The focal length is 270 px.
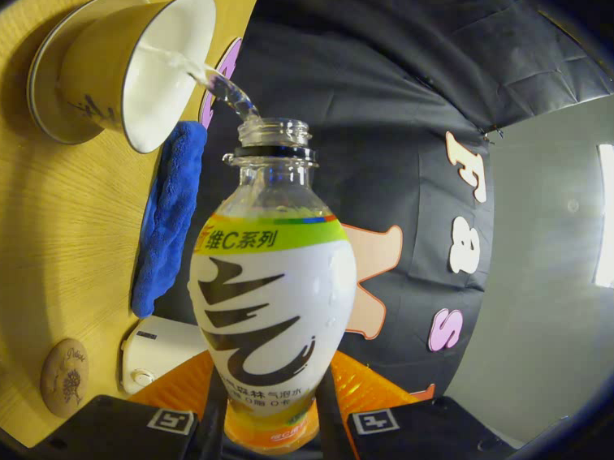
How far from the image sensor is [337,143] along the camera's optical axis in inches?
31.47

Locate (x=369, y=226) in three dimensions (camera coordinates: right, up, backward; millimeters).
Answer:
(190, 11, -768)

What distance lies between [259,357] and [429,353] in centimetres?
106.9

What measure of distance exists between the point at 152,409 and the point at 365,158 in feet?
2.858

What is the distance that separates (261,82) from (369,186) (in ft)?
1.707

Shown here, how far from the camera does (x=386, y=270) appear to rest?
30.32 inches

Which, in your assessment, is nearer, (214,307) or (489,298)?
(214,307)

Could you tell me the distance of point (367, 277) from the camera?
2.440 ft

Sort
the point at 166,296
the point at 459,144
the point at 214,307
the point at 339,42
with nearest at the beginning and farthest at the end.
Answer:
the point at 214,307, the point at 166,296, the point at 339,42, the point at 459,144

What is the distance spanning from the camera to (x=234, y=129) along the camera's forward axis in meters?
0.702

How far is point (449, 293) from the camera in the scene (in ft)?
3.003

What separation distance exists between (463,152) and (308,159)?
4.120ft

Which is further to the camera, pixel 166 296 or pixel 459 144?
pixel 459 144

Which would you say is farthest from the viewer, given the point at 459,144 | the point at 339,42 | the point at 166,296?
the point at 459,144

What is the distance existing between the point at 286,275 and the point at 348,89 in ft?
3.125

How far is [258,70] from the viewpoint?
2.292 ft

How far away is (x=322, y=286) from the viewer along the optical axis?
0.257 ft

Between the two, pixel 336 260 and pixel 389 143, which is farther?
pixel 389 143

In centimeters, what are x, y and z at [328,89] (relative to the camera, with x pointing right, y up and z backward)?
(9.0, 55.2, -78.6)

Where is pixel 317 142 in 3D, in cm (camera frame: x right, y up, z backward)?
(3.7, 31.1, -77.6)

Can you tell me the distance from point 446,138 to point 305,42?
2.419 ft

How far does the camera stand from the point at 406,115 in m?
0.905

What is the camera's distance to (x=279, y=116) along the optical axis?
0.753 m
